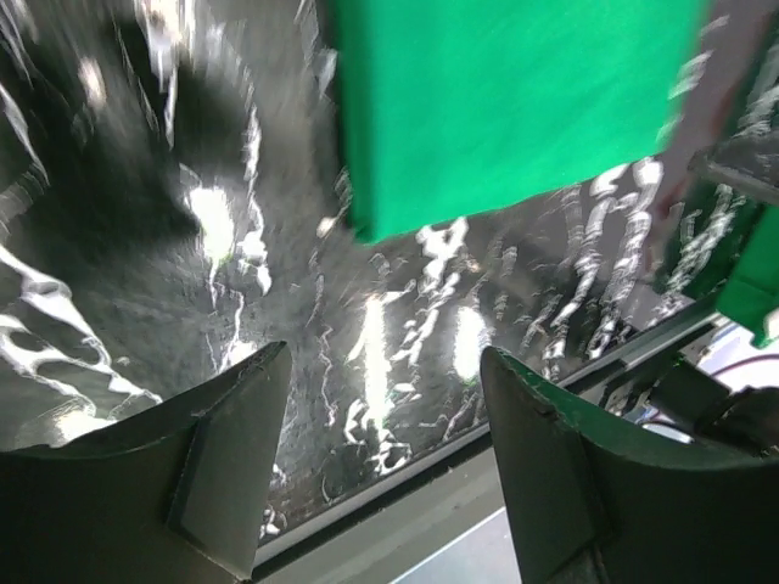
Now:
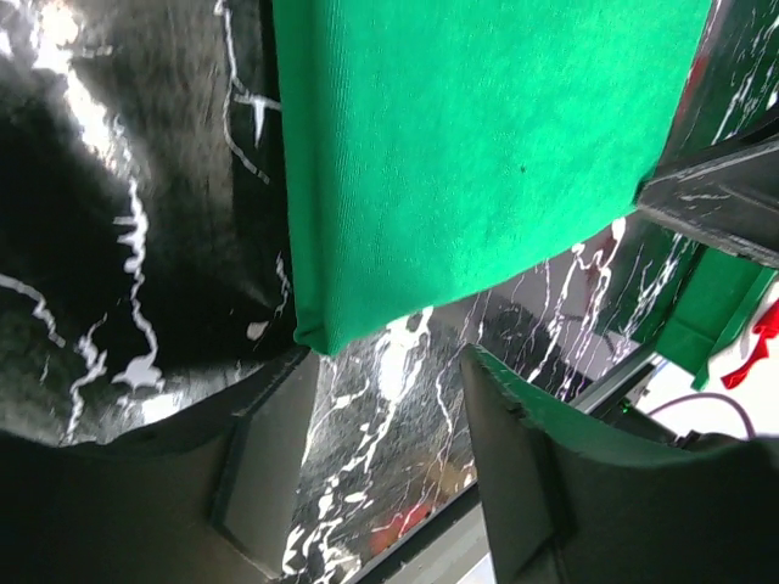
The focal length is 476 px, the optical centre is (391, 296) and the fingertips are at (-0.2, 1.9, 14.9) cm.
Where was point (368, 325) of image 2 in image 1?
[404, 224]
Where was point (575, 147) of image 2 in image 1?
[578, 89]
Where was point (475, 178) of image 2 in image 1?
[481, 109]
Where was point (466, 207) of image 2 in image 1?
[475, 132]
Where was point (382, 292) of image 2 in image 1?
[411, 199]
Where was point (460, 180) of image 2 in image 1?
[468, 112]
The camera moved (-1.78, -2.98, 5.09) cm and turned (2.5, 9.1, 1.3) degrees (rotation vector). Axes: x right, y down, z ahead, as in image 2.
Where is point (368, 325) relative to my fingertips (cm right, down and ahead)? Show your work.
Same point in image 1: (404, 224)
Lens distortion: small
With the camera's turn undone = (404, 224) rotated by (-2.5, -9.1, -1.3) degrees = (327, 245)
Shift in y = 245 - 325 = -80 px
Pixels from centre = 245 - 296 = -51 px
Depth = (focal length * move down - pixels from centre * move ahead) / shift = (476 * (-2.98) - (-51) * 5.09) / (-80) = (-1418.48 - (-259.59)) / (-80) = -1158.89 / (-80) = 14.5 cm
Right of the camera = (x - centre x) * depth / focal length = (368 - 391) * 14.5 / 476 = -0.7 cm
Down from the camera = (y - centre y) * depth / focal length = (325 - 296) * 14.5 / 476 = 0.9 cm
From the fingertips = (right, down, depth) - fingertips = (-0.7, 0.9, 14.5) - (-0.2, 1.9, 14.9) = (-0.5, -1.0, -0.4) cm
If I closed now, would that point be between the fingertips? maybe
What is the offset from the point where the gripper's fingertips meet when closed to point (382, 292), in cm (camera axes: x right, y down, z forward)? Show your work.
Same point in image 1: (411, 199)
Lens distortion: small
With the camera's turn undone = (411, 199) rotated by (-2.5, -9.1, -1.3) degrees = (333, 220)
Shift in y = 220 - 292 = -72 px
Pixels from centre = 220 - 296 = -76 px
Depth = (focal length * move down - pixels from centre * move ahead) / shift = (476 * (-2.98) - (-76) * 5.09) / (-72) = (-1418.48 - (-386.84)) / (-72) = -1031.64 / (-72) = 14.3 cm
Right of the camera = (x - centre x) * depth / focal length = (382 - 391) * 14.3 / 476 = -0.3 cm
Down from the camera = (y - centre y) * depth / focal length = (292 - 296) * 14.3 / 476 = -0.1 cm
From the fingertips = (right, down, depth) - fingertips = (-0.3, -0.1, 14.3) - (-0.2, 1.9, 14.9) = (-0.1, -2.0, -0.6) cm
If I closed now, would that point be between the fingertips? maybe
